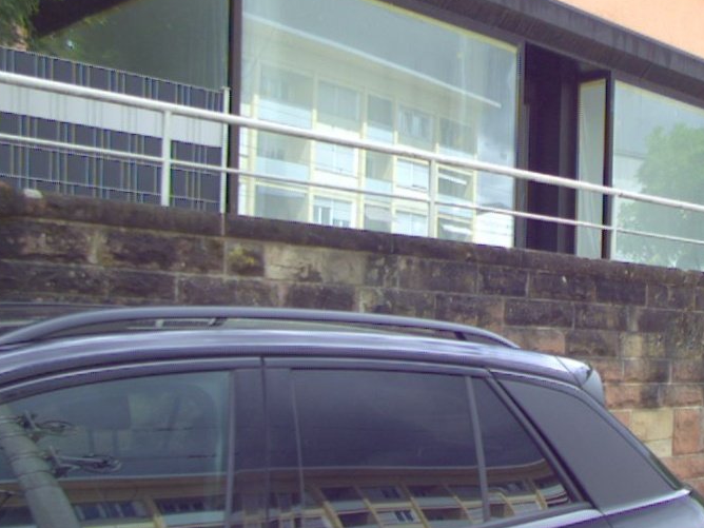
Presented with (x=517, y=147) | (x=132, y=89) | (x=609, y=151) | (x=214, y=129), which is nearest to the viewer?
(x=132, y=89)

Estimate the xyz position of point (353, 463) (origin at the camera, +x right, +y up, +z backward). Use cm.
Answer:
(1, -56, -303)

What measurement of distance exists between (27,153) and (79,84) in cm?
282

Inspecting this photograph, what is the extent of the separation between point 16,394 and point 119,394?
0.83 feet

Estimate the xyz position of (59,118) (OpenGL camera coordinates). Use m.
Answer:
(-1.96, 0.93, -7.38)

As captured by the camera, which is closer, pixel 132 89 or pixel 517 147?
pixel 132 89

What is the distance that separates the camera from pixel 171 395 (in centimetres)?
181

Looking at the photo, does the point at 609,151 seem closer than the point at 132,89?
No

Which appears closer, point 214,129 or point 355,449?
point 355,449

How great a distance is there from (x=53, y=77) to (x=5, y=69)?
0.19 metres

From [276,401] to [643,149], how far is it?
420 inches

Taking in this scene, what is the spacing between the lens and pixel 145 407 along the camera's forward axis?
1919mm

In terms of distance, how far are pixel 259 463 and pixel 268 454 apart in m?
0.09

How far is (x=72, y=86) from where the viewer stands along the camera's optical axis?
452cm

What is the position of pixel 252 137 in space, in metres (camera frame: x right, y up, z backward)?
(-0.78, 0.95, -8.61)

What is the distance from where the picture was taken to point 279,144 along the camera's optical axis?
945 centimetres

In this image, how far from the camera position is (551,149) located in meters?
11.7

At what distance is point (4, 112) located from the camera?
7.14m

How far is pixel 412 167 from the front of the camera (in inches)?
411

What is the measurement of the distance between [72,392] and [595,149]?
10.4m

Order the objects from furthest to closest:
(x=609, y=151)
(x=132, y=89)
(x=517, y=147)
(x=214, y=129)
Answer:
1. (x=609, y=151)
2. (x=517, y=147)
3. (x=214, y=129)
4. (x=132, y=89)

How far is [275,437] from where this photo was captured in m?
3.37

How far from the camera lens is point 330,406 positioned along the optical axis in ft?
6.53
